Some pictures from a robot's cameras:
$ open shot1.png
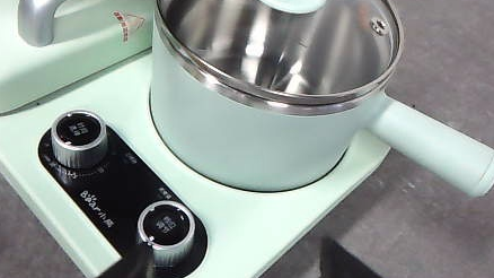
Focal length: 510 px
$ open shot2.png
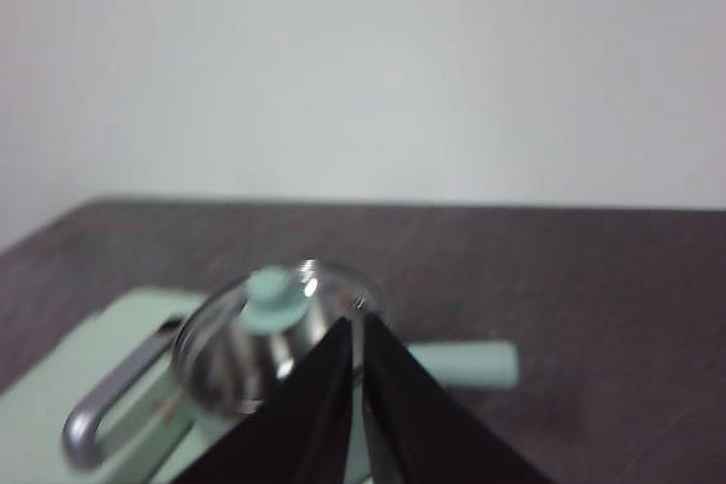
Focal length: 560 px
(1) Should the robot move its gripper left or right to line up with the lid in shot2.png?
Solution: left
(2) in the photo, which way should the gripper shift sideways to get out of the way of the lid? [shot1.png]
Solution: left
